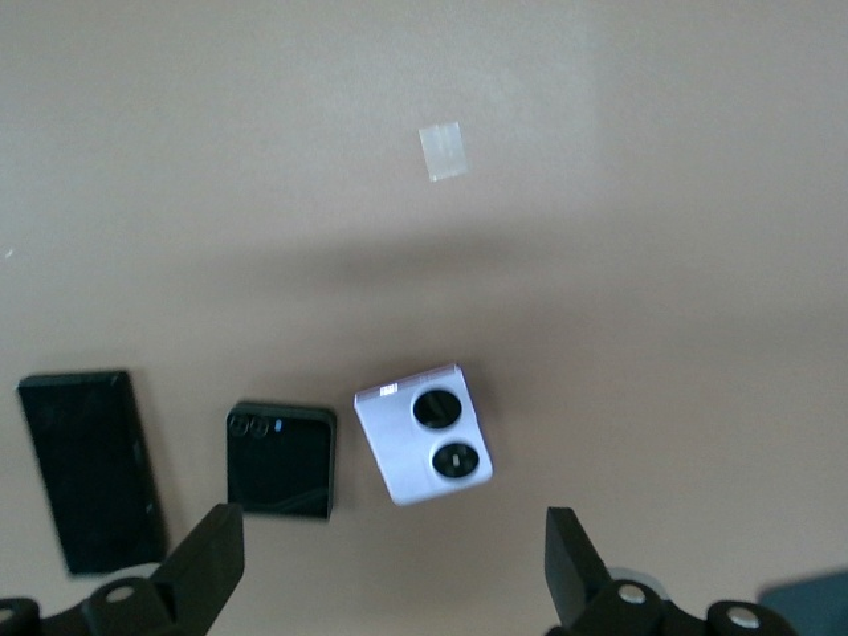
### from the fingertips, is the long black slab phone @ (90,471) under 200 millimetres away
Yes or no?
No

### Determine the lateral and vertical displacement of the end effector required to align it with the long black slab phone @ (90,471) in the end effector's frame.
224 millimetres left, 56 millimetres down

